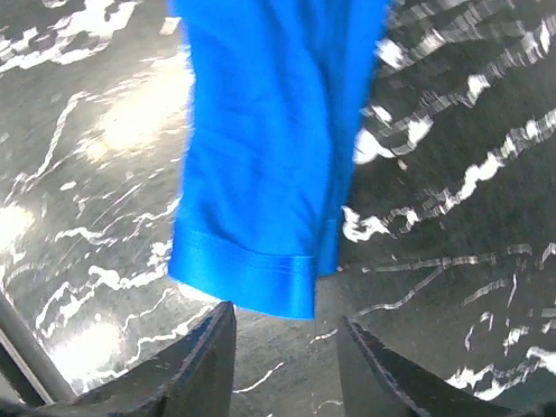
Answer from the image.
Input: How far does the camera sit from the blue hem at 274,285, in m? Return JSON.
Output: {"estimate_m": 0.209}
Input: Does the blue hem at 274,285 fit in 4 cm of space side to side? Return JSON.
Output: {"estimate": true}
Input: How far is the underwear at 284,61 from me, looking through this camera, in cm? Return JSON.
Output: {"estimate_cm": 19.9}
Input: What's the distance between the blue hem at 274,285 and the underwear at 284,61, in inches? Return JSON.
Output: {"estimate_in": 4.1}
